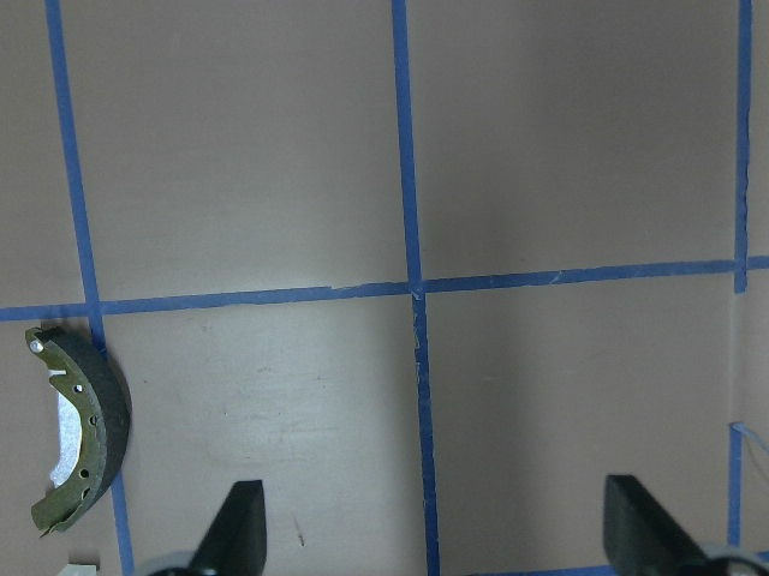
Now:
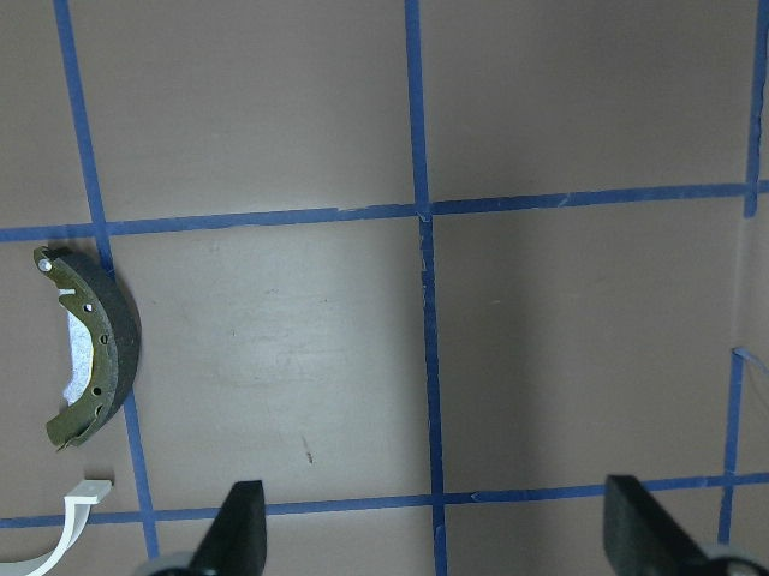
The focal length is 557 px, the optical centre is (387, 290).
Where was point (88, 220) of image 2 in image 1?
[82, 300]
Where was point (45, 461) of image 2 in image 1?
[28, 545]
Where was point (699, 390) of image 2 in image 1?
[699, 467]
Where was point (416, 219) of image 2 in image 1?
[409, 296]
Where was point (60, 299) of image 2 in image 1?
[51, 380]
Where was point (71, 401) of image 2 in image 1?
[58, 484]
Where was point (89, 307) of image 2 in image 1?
[79, 388]
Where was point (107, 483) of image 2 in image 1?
[92, 568]
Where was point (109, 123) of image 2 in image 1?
[106, 205]
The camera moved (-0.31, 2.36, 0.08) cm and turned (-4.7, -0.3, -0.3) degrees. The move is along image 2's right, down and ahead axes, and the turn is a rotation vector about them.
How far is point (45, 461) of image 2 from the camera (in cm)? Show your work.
Match in image 1: (28, 545)
Lens distortion: small
Without the rotation = (28, 545) rotated by (4.7, 0.3, 0.3) degrees = (43, 489)
Disparity in y = 489 - 461 = 28 px
Pixels from centre = 489 - 290 = 199 px
Depth = (focal length * move down - pixels from centre * move ahead) / disparity = (557 * 2.36 - 199 * 0.08) / 28 = (1314.52 - 15.92) / 28 = 1298.6 / 28 = 46.4 cm
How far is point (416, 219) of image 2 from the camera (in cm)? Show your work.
Match in image 1: (409, 296)
Lens distortion: small
Without the rotation = (409, 296) rotated by (4.7, 0.3, 0.3) degrees = (412, 250)
Disparity in y = 250 - 219 = 31 px
Pixels from centre = 250 - 290 = -40 px
Depth = (focal length * move down - pixels from centre * move ahead) / disparity = (557 * 2.36 - (-40) * 0.08) / 31 = (1314.52 - (-3.2)) / 31 = 1317.72 / 31 = 42.5 cm
